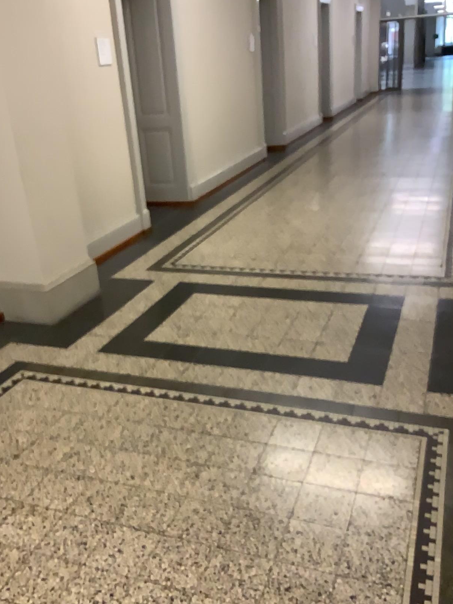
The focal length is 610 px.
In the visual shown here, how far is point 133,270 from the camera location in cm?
482

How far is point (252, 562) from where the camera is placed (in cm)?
198

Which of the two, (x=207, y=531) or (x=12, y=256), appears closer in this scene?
(x=207, y=531)

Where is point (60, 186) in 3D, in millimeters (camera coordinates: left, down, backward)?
(1086, -757, -3955)

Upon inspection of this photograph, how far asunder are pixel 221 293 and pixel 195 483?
2.05 meters

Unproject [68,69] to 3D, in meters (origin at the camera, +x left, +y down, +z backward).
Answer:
(1.09, -1.60, -4.18)

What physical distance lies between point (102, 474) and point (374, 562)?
1100mm

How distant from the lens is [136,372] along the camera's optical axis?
3.26m

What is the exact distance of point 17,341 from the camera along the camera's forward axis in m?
3.73

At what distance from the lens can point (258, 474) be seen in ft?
7.88

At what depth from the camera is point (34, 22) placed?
3.65m

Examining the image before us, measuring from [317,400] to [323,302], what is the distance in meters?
1.25

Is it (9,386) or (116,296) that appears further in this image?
(116,296)

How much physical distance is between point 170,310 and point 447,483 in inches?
87.2

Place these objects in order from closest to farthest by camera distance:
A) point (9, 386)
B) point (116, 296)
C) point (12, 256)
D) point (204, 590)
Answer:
point (204, 590) < point (9, 386) < point (12, 256) < point (116, 296)

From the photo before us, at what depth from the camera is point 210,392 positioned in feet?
9.91

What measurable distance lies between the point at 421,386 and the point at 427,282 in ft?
4.89

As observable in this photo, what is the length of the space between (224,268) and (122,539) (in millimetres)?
2886

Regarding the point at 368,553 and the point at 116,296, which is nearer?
the point at 368,553

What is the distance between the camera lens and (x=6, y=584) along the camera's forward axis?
195 centimetres

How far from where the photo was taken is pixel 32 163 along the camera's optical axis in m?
3.74

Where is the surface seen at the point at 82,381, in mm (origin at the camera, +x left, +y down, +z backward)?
(762, 420, -3207)

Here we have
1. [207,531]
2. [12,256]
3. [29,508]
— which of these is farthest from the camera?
[12,256]
